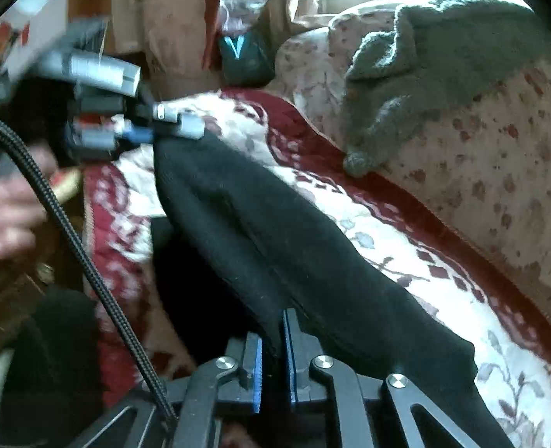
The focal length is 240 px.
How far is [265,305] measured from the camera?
0.365 feet

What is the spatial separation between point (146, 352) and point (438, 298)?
0.274 metres

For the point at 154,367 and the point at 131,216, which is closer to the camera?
the point at 154,367

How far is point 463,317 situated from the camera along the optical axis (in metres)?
0.170

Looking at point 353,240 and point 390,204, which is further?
point 390,204

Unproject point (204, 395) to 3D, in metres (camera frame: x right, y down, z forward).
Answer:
(-0.021, 0.050, 0.055)

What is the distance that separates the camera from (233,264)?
0.122 m

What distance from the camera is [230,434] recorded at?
10.3cm

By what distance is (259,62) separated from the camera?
2.774ft

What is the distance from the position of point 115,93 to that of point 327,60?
64.0 centimetres

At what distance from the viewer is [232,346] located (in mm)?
86

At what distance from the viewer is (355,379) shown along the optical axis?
0.062 meters

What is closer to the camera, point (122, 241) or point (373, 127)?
point (122, 241)

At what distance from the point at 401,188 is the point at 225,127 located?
36.1 centimetres

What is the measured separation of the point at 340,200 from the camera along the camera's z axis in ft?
1.147

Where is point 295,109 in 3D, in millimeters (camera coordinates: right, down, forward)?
(52, -291, 553)

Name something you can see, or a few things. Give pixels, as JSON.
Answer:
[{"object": "black pants", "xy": [285, 243]}, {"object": "braided cable", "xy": [84, 259]}]

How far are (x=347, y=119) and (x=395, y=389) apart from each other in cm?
50.7
